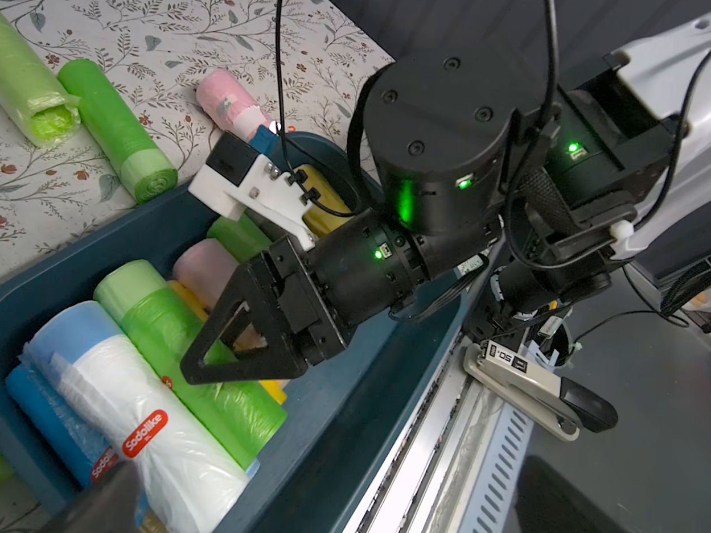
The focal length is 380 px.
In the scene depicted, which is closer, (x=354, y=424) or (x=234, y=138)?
(x=234, y=138)

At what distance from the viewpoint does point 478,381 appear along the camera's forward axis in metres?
0.439

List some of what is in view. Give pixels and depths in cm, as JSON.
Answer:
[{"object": "storage box", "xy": [311, 452], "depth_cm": 32.1}]

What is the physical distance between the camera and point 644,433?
519 millimetres

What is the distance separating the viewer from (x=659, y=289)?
28.26 inches

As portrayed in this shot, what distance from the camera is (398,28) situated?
723mm

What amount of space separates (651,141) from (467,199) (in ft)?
0.336

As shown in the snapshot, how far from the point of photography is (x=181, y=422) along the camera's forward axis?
0.216m

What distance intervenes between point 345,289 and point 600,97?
0.541 feet

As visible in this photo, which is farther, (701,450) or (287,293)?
(701,450)

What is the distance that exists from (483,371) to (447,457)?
0.313 ft

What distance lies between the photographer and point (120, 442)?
0.661 ft

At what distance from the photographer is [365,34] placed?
708mm

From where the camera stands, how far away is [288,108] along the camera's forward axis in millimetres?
517

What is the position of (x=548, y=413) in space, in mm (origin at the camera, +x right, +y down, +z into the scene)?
(211, 152, 446)

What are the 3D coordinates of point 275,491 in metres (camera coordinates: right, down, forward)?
(-0.064, 0.164, 0.298)

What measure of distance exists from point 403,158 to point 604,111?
0.131 metres

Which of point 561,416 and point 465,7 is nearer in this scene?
point 561,416
